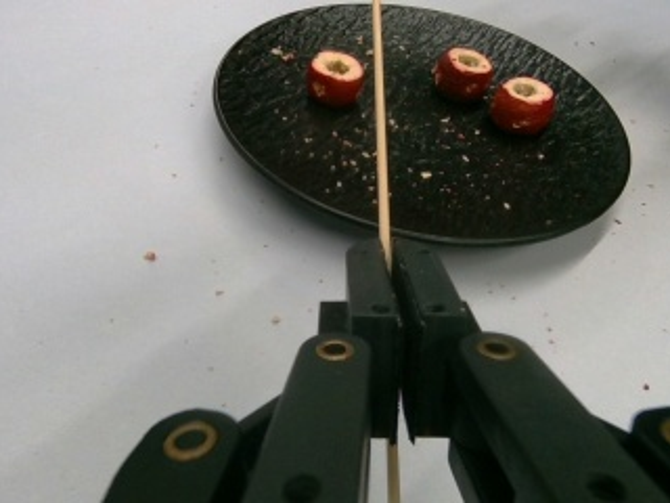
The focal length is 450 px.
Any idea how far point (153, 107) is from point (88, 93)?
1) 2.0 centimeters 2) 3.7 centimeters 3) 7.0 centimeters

2) 3.7 centimeters

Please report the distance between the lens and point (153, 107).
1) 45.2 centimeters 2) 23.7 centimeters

2) 23.7 centimeters

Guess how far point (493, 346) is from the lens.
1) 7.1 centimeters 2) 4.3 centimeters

1) 7.1 centimeters

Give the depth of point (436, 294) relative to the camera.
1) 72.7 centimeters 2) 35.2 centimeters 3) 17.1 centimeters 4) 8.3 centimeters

4) 8.3 centimeters

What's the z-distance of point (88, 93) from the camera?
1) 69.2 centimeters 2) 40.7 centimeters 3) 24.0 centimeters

3) 24.0 centimeters

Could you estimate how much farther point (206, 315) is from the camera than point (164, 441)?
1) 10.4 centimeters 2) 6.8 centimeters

1) 10.4 centimeters

